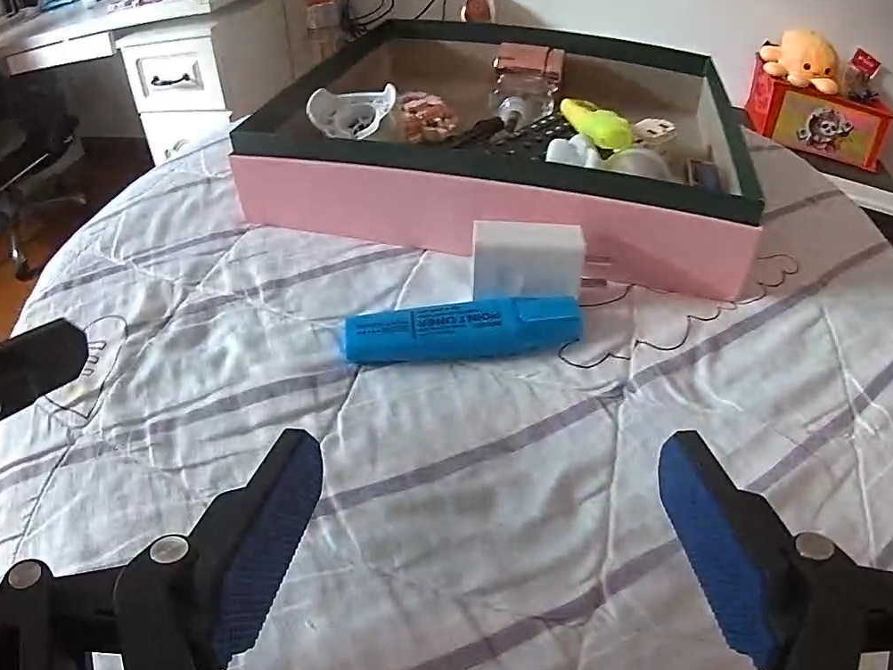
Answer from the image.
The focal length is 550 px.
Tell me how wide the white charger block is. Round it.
0.03 meters

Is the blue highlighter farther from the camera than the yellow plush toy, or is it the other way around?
The yellow plush toy

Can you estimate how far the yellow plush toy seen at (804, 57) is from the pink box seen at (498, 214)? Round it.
1.08 meters

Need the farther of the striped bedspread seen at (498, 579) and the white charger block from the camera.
The white charger block

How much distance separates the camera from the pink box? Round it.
0.26 meters

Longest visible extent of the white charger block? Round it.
0.05 meters

